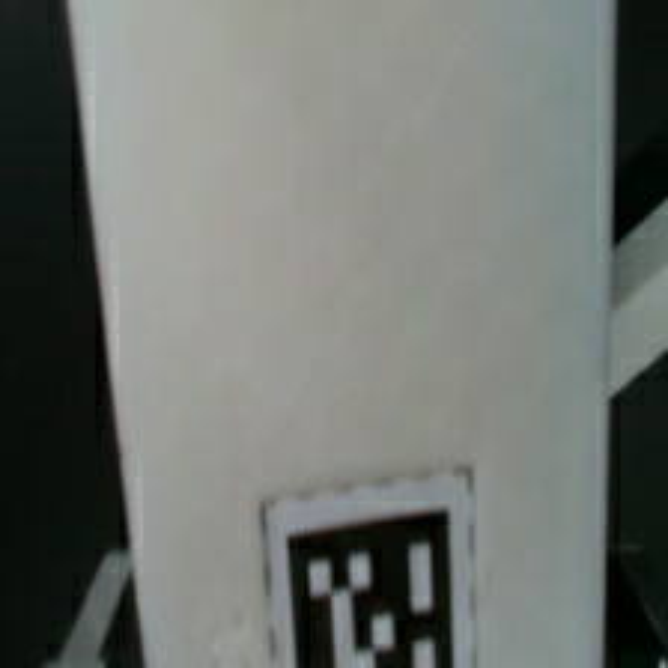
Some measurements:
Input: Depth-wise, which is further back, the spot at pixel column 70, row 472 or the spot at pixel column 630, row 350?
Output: spot at pixel column 70, row 472
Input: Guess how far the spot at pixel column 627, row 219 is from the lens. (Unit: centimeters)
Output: 21.3
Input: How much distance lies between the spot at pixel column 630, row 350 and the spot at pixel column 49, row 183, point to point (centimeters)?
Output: 27.0
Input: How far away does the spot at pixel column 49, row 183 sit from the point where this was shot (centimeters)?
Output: 23.4
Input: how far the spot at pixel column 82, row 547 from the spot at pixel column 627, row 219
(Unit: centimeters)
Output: 30.4
